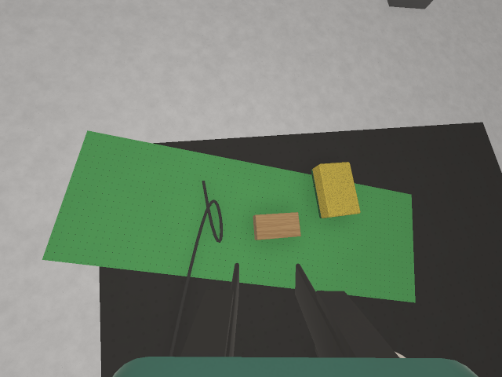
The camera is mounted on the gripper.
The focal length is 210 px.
- camera distance: the spot at (491, 99) less than the sponge at (335, 190)? Yes or no?
- no
- camera distance: the block at (276, 225) less than the spot at (29, 341)? Yes or no?
- yes
- camera distance: the spot at (105, 232) less than the spot at (1, 160)? Yes or no?
- yes
- camera distance: the spot at (382, 69) less than the spot at (371, 206)? Yes or no?
- no
